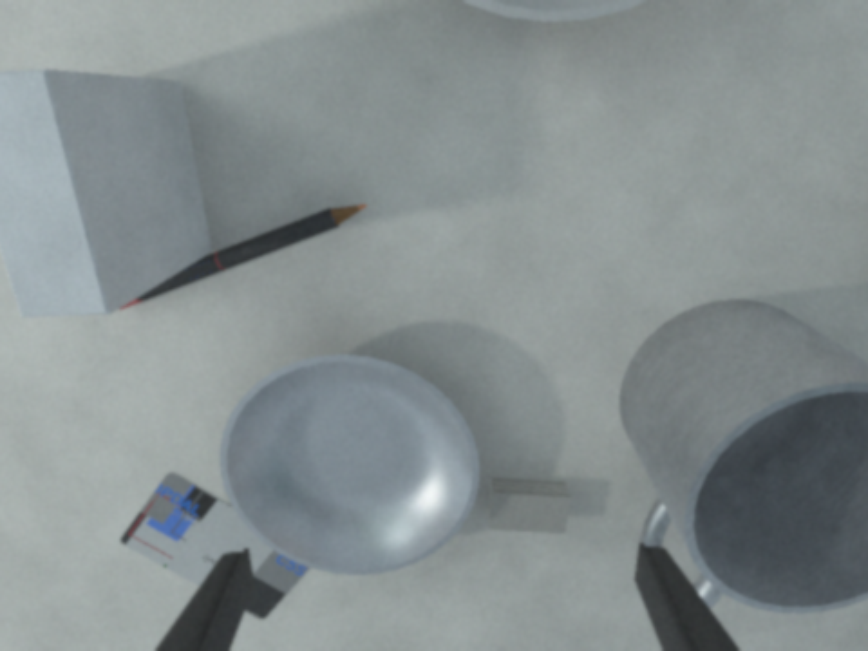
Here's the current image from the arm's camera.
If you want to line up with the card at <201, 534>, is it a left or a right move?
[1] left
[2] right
[1] left
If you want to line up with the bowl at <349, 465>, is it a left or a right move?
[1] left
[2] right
[1] left
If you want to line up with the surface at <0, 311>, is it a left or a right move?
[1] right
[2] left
[2] left
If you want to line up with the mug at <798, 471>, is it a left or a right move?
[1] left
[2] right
[2] right
